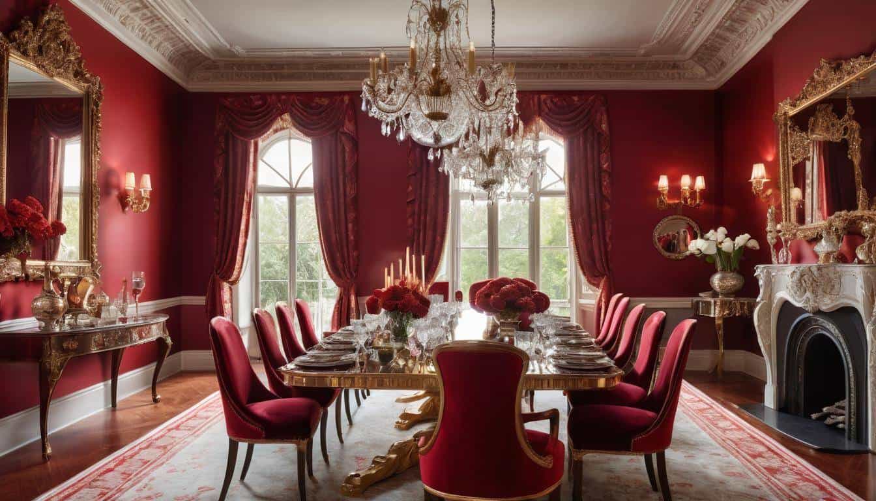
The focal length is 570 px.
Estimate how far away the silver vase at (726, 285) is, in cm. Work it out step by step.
Opposite edges: (709, 282), (744, 282)
Physical size ~ 35.5 cm
Size in the image = 744 - 709 = 35 px
Depth = focal length * physical size / size in the image = 570 * 35.5 / 35 = 578.1 cm
